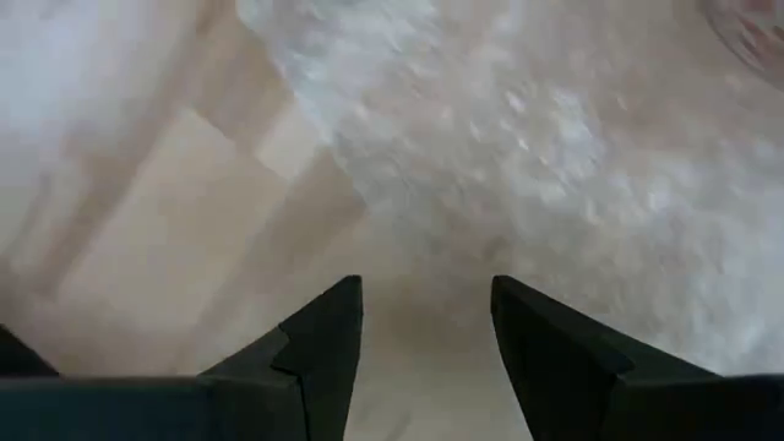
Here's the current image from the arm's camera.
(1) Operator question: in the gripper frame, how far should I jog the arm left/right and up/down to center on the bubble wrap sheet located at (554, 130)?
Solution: 0.036 m right and 0.042 m up
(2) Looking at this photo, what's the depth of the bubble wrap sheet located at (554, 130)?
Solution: 0.114 m
